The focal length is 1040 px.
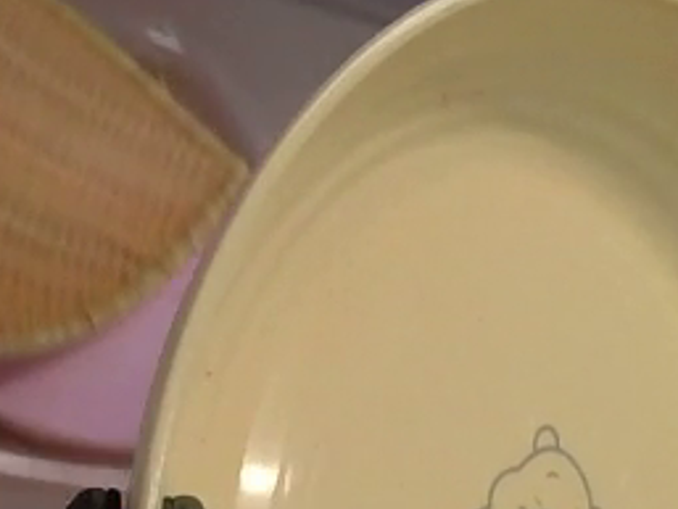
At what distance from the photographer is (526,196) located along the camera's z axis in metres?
0.202

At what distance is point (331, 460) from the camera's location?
0.570 ft

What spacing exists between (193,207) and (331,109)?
1.107ft

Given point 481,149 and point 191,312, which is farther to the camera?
point 481,149

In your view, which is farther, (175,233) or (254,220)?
(175,233)

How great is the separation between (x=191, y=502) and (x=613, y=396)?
111 millimetres

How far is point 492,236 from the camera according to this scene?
7.77 inches

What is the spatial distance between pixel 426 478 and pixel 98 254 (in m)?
0.292

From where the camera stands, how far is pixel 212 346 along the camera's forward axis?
15.5 centimetres

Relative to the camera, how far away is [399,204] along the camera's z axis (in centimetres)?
18.5

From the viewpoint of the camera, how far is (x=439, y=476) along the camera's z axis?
187 mm

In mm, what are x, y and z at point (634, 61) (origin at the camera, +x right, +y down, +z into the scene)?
(52, -33, 200)

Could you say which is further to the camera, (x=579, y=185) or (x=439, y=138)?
(x=579, y=185)

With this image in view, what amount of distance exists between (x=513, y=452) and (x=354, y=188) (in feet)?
0.198

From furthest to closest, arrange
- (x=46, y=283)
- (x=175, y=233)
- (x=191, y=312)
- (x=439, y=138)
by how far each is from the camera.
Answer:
1. (x=175, y=233)
2. (x=46, y=283)
3. (x=439, y=138)
4. (x=191, y=312)

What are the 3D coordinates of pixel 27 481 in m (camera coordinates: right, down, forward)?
(-0.079, 0.057, 0.252)

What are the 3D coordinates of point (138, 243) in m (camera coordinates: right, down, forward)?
(-0.090, -0.005, 0.462)

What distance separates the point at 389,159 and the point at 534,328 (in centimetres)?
4.6

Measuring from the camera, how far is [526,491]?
0.200m

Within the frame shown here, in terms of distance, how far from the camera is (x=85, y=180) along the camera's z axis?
0.469 m

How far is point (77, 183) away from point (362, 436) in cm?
31.9

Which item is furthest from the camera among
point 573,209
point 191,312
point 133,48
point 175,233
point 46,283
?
point 133,48

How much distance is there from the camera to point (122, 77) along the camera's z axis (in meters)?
0.495
